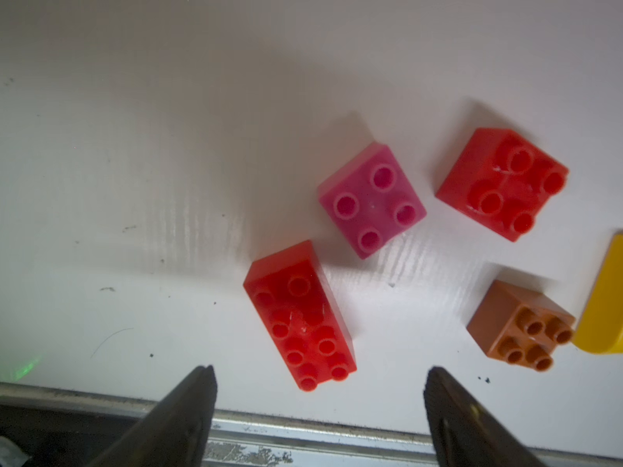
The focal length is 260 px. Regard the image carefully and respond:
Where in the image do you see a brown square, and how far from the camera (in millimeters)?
(521, 323), 118 millimeters

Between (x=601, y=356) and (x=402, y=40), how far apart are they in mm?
204

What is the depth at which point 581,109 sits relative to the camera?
10.5 cm

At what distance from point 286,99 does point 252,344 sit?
11.9 centimetres

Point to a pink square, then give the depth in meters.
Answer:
[372,200], 0.099 meters

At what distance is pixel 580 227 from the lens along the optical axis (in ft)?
0.402

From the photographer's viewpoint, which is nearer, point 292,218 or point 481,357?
point 292,218

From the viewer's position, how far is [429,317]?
14.1 cm

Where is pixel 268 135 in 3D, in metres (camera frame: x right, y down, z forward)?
(-0.018, -0.038, 0.109)

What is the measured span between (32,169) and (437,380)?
17.7 cm

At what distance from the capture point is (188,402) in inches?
3.12

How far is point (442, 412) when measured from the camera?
80 mm

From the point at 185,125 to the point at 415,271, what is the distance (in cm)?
12.2

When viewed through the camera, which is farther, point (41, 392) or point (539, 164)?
point (41, 392)

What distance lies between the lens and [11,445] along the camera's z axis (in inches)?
6.18

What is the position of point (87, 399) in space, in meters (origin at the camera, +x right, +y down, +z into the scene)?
(-0.133, 0.092, 0.159)

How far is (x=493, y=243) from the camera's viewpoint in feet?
0.413

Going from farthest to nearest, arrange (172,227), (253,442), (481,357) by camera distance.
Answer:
1. (253,442)
2. (481,357)
3. (172,227)

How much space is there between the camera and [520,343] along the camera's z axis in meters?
0.124

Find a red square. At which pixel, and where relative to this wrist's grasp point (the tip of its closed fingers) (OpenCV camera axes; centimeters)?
[501,181], offset (6.8, -6.8, 0.0)

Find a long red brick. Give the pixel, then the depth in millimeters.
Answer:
(299, 315), 117 millimeters
